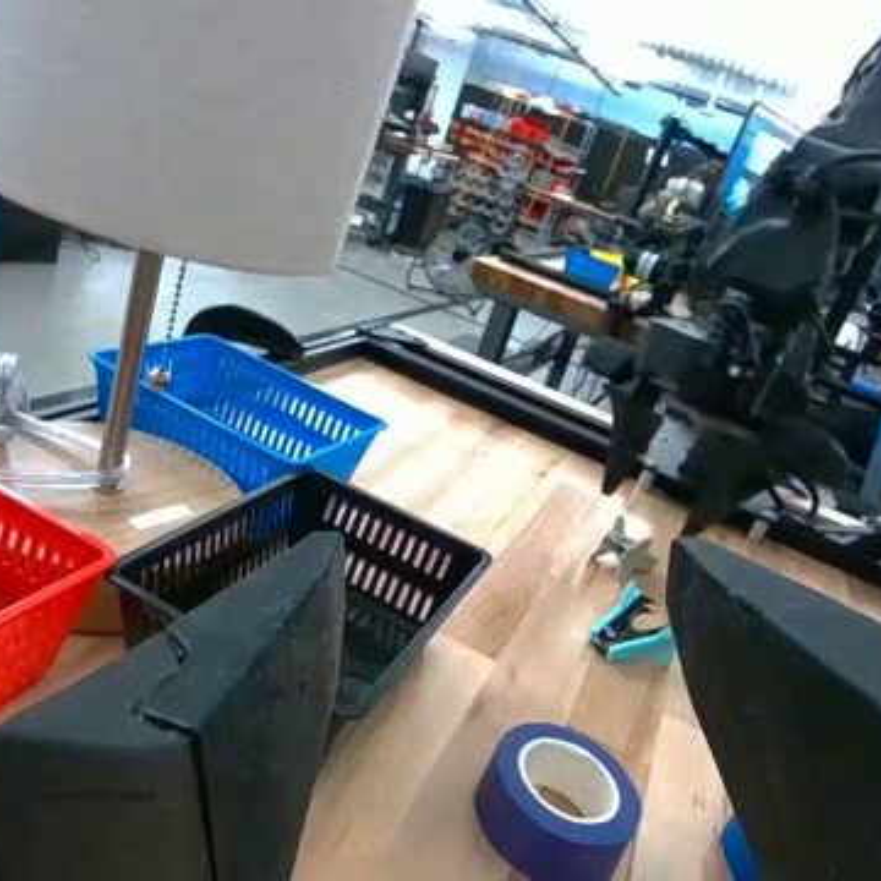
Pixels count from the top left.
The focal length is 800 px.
Is the blue tape roll near (561, 843) to the gripper's left or to its right? Return JSON.

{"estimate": "right"}

Give the along-axis distance from the fingertip plane to the blue tape roll near (561, 843). Use m. Return JSON.

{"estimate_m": 0.132}

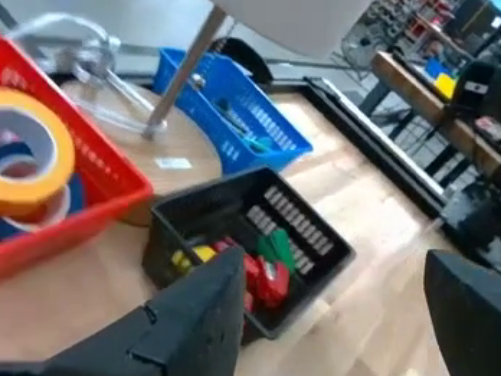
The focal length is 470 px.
Is the black bin near (246, 205) to the gripper's left or to its right? Return JSON.

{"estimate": "left"}

Give the along-axis distance from the fingertip plane to the black bin near (246, 205). Use m. Return JSON.

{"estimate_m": 0.298}

